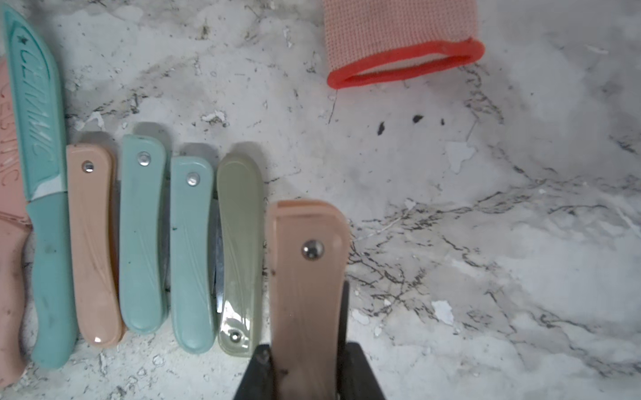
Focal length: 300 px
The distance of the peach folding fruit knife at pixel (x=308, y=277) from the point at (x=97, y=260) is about 12.8 centimetres.
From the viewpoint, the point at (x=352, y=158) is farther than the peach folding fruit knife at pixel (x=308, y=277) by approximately 7.7 centimetres.
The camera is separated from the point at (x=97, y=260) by 14.5 centimetres.
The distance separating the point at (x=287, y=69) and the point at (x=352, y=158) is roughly 5.4 centimetres.
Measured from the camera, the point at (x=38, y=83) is 13.4 centimetres away.
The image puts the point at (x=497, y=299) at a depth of 17.1 centimetres.
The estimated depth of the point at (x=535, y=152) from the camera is 16.2 centimetres.
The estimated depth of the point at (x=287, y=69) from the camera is 15.0 centimetres.
